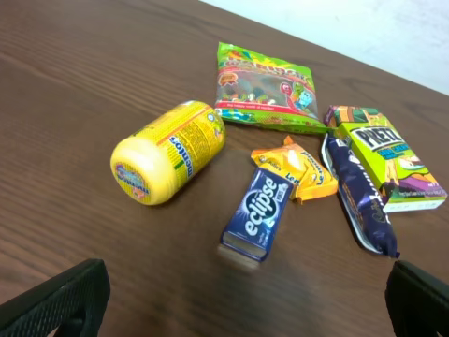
To bring the container at column 161, row 155 to the blue packet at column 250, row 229, is the motion to the right or to the left in the image?
right
If the robot picked up the container at column 161, row 155 and carried it over to the blue packet, would it move up or down in the image?
down
